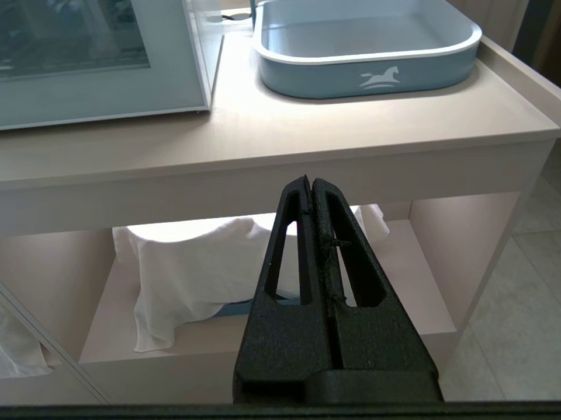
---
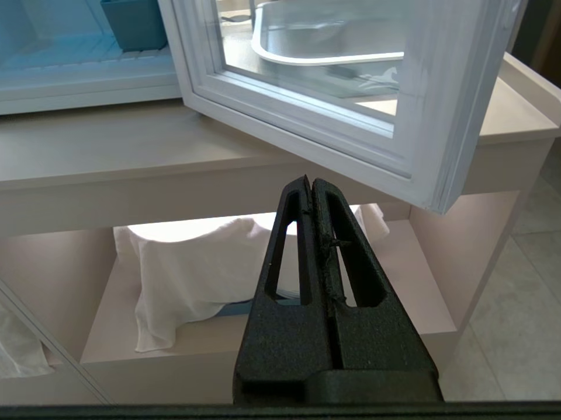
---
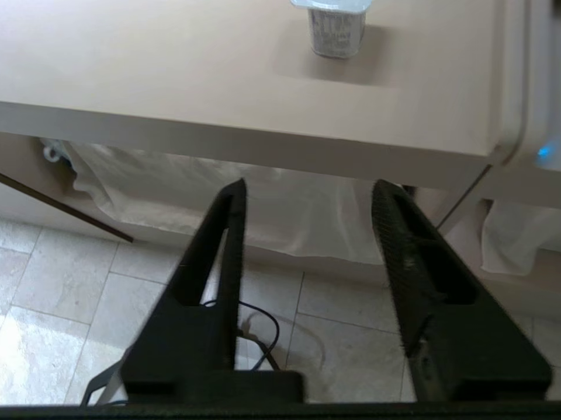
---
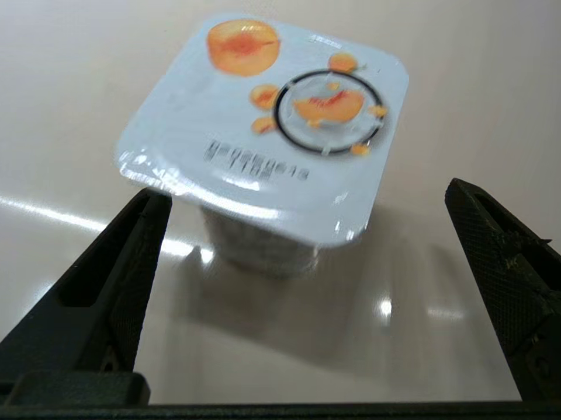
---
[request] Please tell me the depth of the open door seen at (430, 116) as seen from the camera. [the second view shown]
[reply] 282 mm.
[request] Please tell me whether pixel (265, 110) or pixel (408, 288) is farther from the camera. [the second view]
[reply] Pixel (408, 288).
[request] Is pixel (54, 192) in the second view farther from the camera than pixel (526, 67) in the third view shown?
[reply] Yes.
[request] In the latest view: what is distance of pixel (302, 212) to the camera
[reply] 90 mm.
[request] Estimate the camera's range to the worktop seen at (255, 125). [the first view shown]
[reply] 518 mm.
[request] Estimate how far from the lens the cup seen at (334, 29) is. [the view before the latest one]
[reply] 312 mm.
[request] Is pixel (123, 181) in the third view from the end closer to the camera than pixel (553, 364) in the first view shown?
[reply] Yes.
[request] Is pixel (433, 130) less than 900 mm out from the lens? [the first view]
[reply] Yes.
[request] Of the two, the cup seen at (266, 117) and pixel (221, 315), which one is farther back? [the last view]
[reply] Pixel (221, 315).
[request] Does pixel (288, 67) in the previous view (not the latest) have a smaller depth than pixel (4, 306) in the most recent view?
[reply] No.
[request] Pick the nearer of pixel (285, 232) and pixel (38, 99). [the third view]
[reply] Pixel (38, 99).
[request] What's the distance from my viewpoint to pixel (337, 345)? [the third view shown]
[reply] 1114 mm.
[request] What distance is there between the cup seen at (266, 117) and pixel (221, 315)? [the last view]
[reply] 74 mm.
